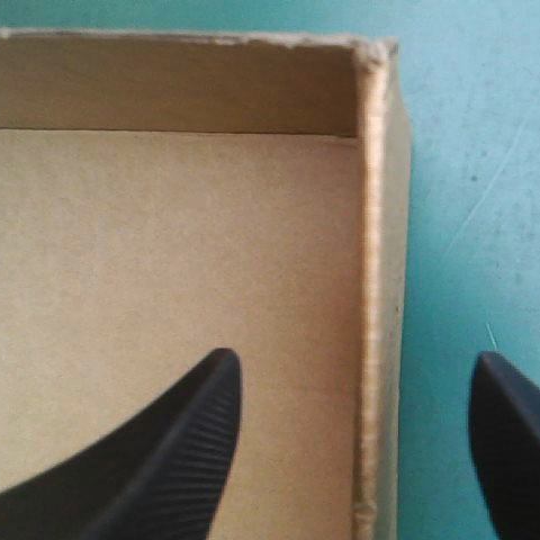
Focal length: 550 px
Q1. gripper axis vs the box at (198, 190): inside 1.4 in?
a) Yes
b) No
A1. b)

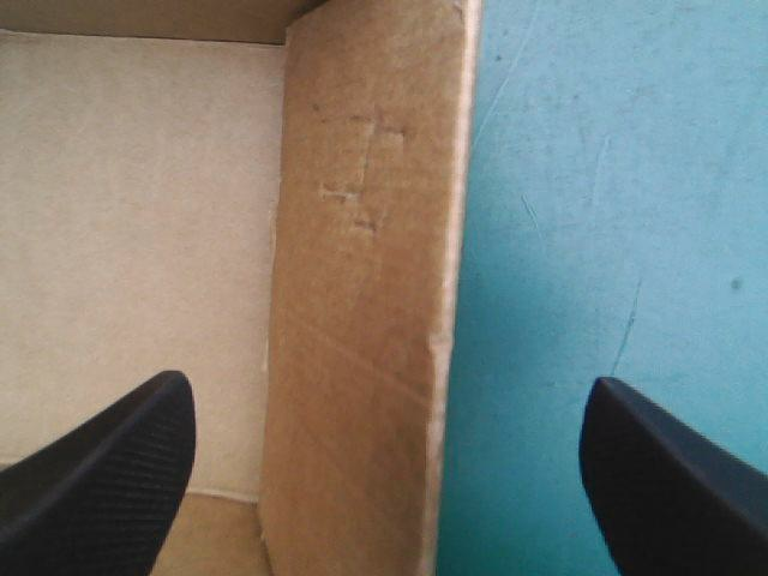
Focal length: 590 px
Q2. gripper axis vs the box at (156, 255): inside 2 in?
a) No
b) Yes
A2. a)

